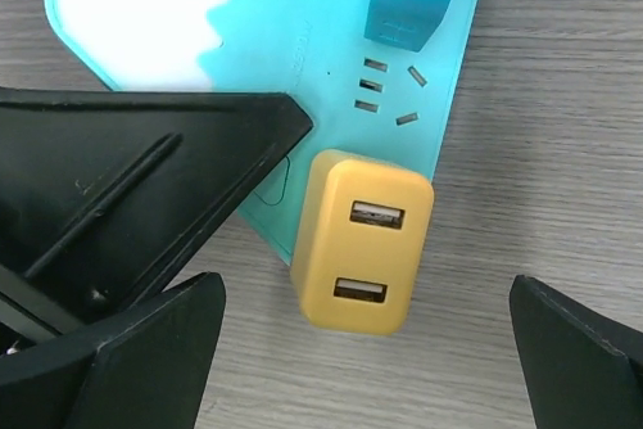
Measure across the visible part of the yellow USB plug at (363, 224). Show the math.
True size ~ 4.0 cm
Edges: (340, 330), (377, 162)
Apparent size = sqrt((377 - 340)**2 + (330 - 162)**2) = 172 px
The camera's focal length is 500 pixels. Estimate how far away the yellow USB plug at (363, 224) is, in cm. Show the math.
Depth = focal length * true size / apparent size = 500 * 4.0 / 172 = 11.6 cm
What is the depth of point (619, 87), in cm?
17.4
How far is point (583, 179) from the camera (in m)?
0.179
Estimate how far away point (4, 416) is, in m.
0.063
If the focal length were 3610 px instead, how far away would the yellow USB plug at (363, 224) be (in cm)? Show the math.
Depth = focal length * true size / apparent size = 3610 * 4.0 / 172 = 84.0 cm
